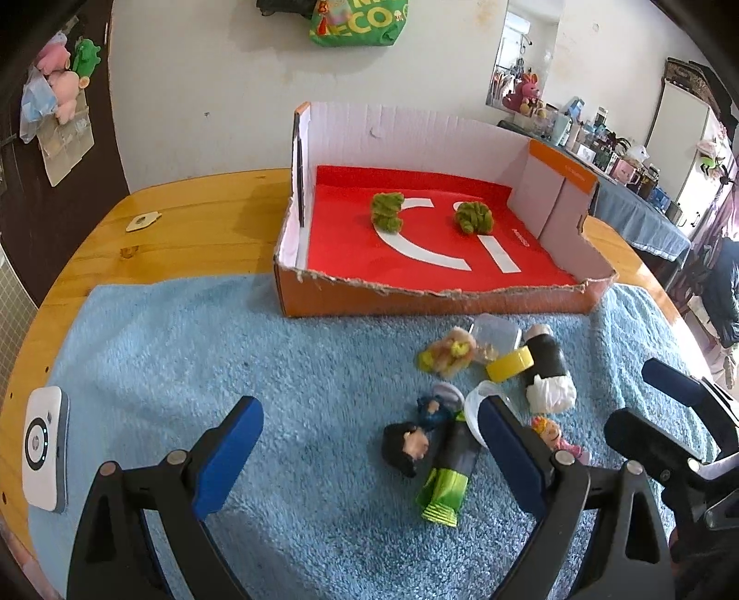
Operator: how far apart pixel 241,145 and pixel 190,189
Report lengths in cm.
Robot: 92.4
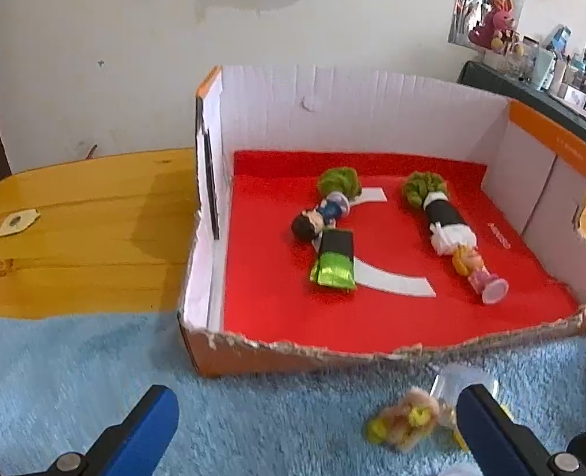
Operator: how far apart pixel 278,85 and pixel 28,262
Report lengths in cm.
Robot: 25.8
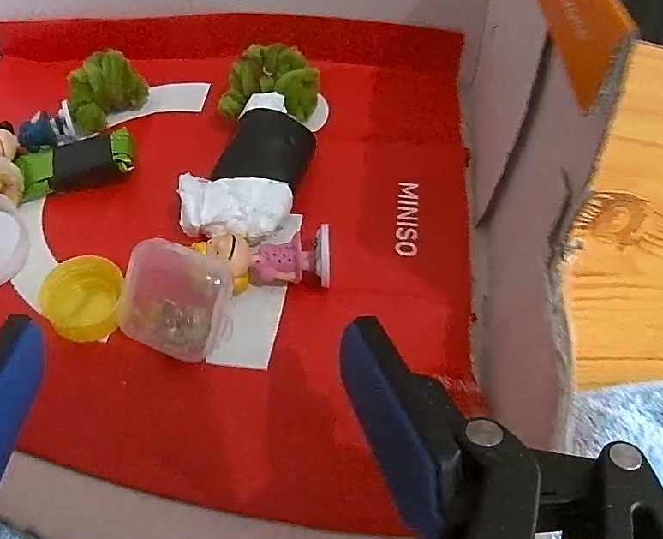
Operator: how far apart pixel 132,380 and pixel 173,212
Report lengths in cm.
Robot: 7.0
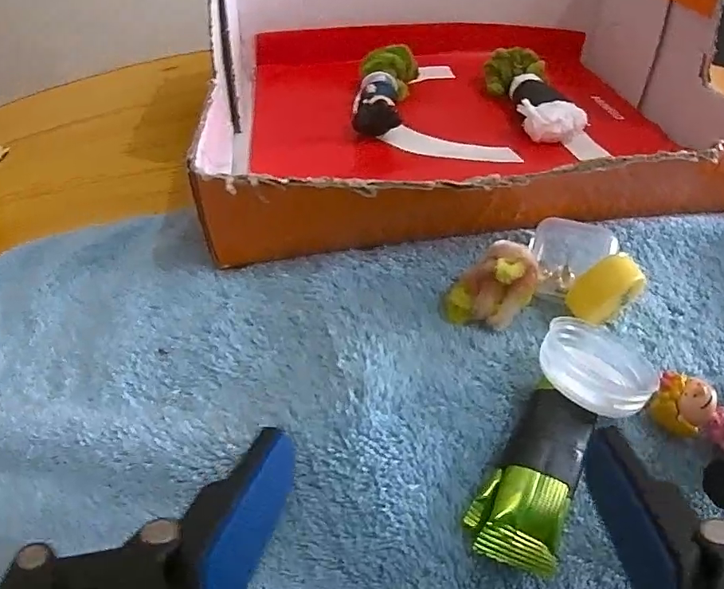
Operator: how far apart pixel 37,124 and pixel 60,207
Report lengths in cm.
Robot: 15.2
